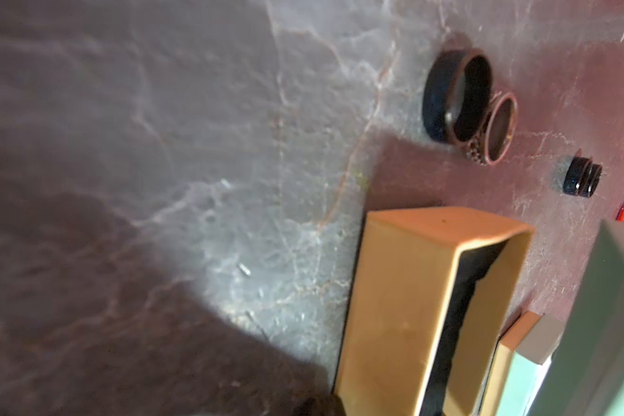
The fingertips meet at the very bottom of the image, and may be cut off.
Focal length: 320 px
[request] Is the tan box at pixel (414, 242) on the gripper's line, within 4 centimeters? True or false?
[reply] False.
